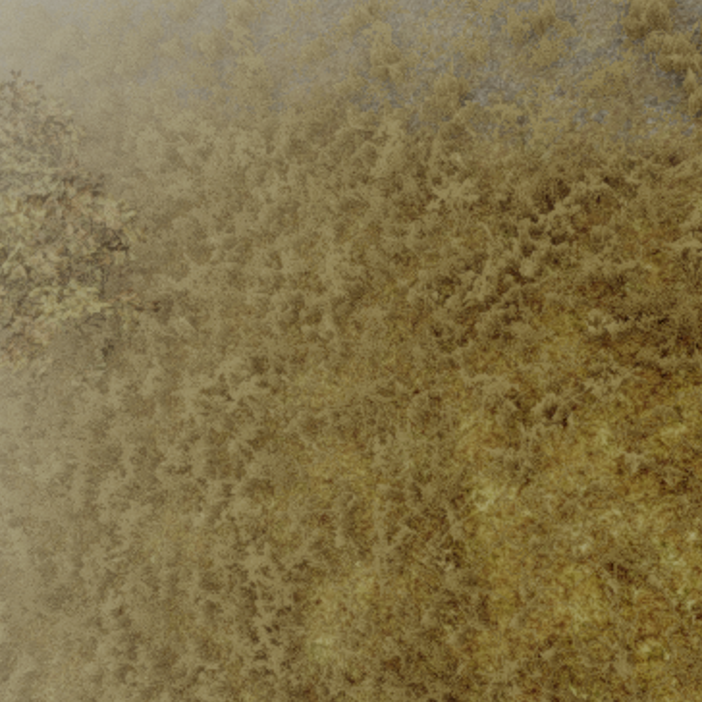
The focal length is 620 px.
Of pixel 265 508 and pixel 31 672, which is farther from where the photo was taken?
pixel 31 672

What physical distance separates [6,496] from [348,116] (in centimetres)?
729

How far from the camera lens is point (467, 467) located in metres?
6.30

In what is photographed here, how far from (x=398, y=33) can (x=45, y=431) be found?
782 cm

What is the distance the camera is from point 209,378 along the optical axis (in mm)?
7481

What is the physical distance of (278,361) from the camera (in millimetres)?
7583

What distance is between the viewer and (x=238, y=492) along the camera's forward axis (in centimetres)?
720

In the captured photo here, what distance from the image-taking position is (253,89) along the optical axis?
882 centimetres

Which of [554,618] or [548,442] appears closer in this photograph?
[554,618]

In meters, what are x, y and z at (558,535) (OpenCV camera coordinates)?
(1.90, 1.71, 5.98)

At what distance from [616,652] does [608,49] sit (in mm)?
6248

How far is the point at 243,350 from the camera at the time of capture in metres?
7.72

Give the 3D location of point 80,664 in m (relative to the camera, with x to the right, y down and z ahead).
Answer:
(-3.45, 3.96, 7.63)

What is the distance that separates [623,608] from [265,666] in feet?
11.7

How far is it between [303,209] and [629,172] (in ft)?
12.7

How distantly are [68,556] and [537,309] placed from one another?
6.65 meters

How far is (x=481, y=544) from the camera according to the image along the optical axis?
19.0ft

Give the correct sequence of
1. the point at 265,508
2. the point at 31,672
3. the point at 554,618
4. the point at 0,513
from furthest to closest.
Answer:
the point at 0,513 → the point at 31,672 → the point at 265,508 → the point at 554,618

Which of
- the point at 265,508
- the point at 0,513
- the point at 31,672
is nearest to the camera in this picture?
the point at 265,508

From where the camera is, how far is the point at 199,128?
30.6ft

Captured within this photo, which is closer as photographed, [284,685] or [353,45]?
[284,685]

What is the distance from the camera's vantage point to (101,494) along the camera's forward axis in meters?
7.53

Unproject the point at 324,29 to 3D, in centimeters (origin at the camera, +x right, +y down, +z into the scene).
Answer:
(-42, -487, 923)
